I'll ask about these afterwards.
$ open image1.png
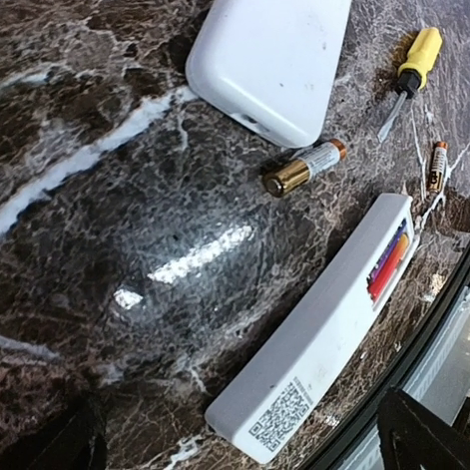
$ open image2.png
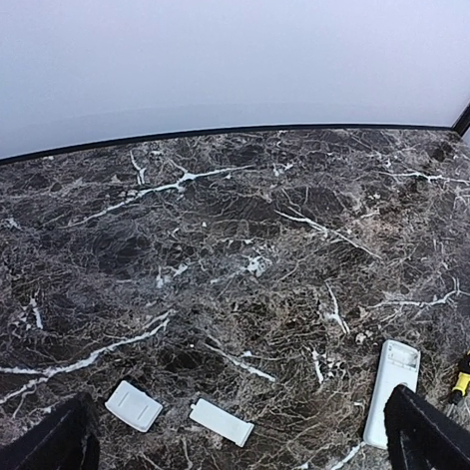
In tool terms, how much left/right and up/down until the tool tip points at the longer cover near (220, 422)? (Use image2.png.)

left 1.7 cm, then down 21.2 cm

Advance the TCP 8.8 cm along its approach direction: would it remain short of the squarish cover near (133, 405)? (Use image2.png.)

yes

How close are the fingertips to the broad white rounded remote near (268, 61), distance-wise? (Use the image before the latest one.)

about 10.7 cm

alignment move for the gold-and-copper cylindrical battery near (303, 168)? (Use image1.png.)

right 2.3 cm, then up 5.8 cm

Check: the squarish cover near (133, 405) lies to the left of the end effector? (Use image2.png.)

yes

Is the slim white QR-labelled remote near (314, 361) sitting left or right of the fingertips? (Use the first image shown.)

right

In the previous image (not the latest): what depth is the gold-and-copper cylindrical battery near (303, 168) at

about 12.5 cm

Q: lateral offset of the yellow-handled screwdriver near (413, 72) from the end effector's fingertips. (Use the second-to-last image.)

right 10.6 cm

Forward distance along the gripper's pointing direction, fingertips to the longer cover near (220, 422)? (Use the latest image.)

about 14.0 cm

